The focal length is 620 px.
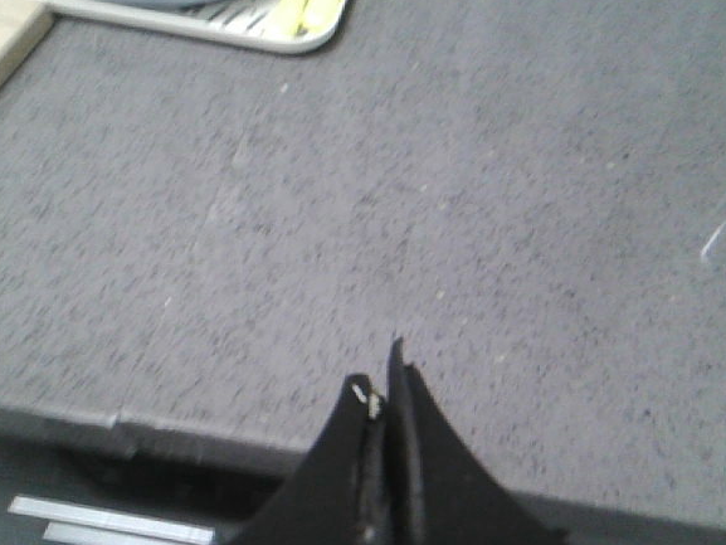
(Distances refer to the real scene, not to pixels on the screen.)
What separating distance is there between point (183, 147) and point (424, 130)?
0.15 m

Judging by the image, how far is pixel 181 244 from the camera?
328 millimetres

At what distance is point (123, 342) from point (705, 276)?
0.30 metres

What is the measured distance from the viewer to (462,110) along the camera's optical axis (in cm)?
40.6

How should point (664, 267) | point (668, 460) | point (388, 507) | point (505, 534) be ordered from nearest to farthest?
point (505, 534) → point (388, 507) → point (668, 460) → point (664, 267)

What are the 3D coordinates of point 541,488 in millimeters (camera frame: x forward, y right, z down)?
(265, 75, 91)

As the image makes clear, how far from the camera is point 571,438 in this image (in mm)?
279

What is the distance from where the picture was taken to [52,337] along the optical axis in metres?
0.29

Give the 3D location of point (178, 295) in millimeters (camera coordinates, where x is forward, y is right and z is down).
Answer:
(311, -92, 11)

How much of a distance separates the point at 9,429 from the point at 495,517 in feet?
0.93

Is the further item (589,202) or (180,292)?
(589,202)

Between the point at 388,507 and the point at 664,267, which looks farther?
the point at 664,267

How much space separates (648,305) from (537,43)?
23.0 cm

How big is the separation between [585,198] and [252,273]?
0.20 m

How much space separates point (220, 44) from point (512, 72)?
205mm

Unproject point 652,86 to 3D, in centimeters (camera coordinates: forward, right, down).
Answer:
(43.4, 20.4, -13.2)

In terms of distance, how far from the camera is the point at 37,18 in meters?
0.41

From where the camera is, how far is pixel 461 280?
326mm

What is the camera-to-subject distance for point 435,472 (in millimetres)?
80

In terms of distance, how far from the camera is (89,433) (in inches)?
11.09

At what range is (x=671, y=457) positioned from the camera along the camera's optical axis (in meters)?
0.28

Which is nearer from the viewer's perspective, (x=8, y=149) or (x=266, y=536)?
(x=266, y=536)

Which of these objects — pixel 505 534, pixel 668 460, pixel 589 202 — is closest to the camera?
pixel 505 534
